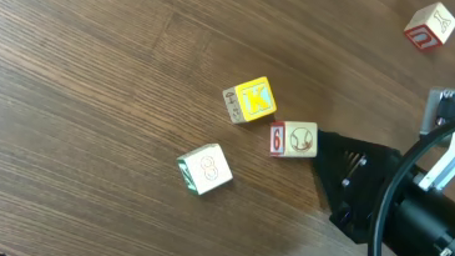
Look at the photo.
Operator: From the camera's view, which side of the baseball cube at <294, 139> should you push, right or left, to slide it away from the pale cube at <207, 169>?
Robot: Left
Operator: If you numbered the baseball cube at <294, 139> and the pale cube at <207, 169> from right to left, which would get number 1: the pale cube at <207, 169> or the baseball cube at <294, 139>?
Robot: The baseball cube
